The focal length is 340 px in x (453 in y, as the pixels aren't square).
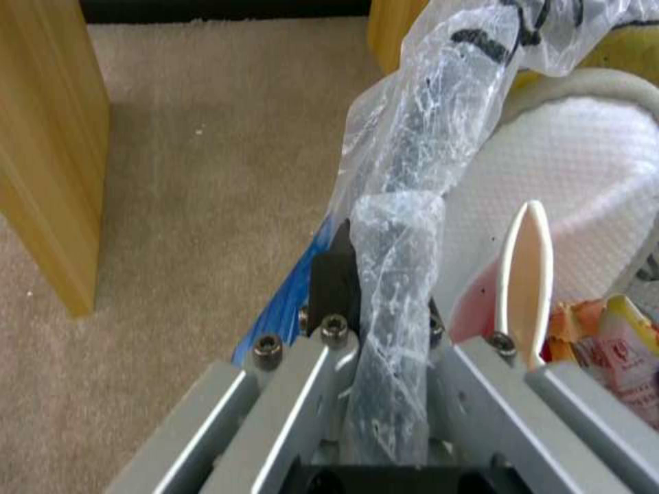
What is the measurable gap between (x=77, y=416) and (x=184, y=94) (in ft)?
1.678

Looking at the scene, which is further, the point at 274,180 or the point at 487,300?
the point at 274,180

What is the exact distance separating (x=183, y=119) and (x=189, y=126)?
0.023 m

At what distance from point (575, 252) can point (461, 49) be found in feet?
0.327

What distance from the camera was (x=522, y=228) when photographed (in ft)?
0.435

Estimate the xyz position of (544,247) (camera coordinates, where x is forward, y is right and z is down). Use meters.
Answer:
(0.126, 0.081, 0.001)

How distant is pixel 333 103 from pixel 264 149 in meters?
0.197

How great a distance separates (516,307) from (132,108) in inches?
29.33

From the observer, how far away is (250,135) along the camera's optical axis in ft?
2.195

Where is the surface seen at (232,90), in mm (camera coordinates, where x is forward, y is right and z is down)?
(739, -212, -255)

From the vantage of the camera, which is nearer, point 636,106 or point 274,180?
point 636,106

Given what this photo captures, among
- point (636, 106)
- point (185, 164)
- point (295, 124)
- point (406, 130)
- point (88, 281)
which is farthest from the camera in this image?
point (295, 124)

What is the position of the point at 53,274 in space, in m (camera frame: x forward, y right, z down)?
(0.386, -0.318, 0.026)

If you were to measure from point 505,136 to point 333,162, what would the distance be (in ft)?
1.723

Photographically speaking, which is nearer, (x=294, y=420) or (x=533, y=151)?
(x=294, y=420)

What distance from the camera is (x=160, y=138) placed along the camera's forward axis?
633mm

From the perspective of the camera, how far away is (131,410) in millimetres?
388

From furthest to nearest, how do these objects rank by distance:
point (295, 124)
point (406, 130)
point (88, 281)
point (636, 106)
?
point (295, 124), point (88, 281), point (636, 106), point (406, 130)

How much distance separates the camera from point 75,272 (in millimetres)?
410

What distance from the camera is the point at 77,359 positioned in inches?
16.17

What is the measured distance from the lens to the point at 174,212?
0.547 meters

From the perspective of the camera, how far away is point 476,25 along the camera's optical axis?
90 millimetres

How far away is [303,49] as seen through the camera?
868 millimetres
